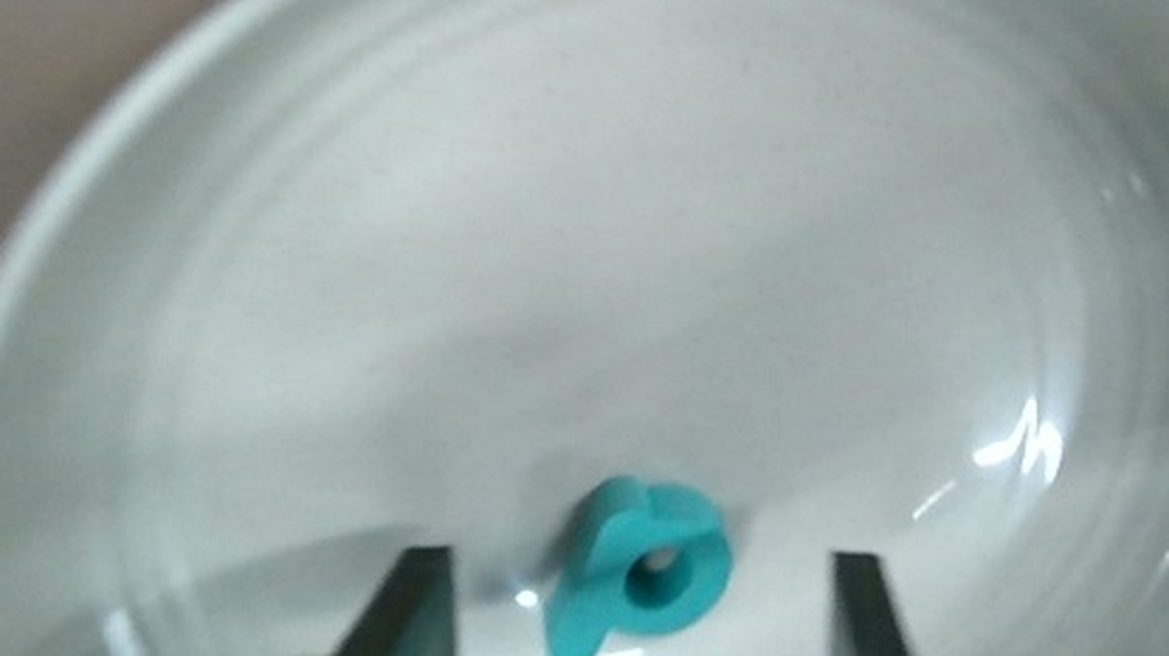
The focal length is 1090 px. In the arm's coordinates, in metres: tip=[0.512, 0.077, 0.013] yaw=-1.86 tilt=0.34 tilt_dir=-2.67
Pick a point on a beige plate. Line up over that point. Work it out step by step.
Beige plate: pixel (657, 150)
Going straight down, the gripper lands at: (642, 591)
Gap right in the image ≈ 0.005 m
Gap up in the image ≈ 0.069 m
Image right, in the arm's axes = (cos(yaw), sin(yaw)) = (cos(-1.86), sin(-1.86)) = (-0.285, -0.958)
Image up, in the arm's axes = (-sin(yaw), cos(yaw)) = (0.958, -0.285)
Move = gap right × image right + gap up × image up = 0.005 × (-0.285, -0.958) + 0.069 × (0.958, -0.285) = (0.065, -0.024) m
New position = tip + move = (0.512, 0.077) + (0.065, -0.024) = (0.577, 0.053) m
Distance to move = √(0.065² + (-0.024)²) = 0.069 m
Already lined up (within 0.02 m)? 0.069 ≥ 0.02, so no
